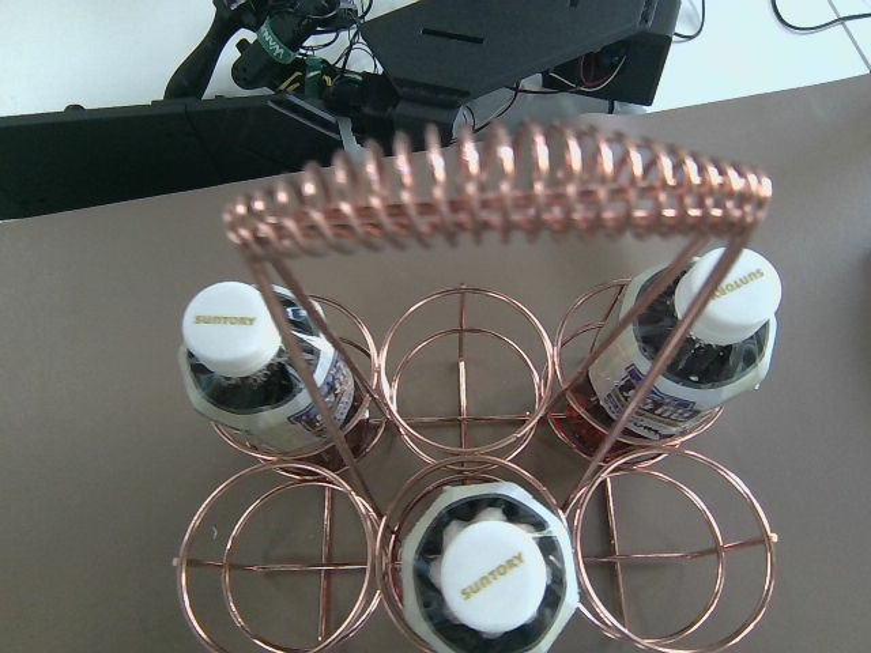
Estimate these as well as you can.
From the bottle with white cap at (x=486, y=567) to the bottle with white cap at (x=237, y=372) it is 10.6 cm.
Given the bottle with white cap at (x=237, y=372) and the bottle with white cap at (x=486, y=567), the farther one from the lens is the bottle with white cap at (x=237, y=372).
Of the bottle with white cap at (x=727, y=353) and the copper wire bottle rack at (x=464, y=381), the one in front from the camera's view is the bottle with white cap.
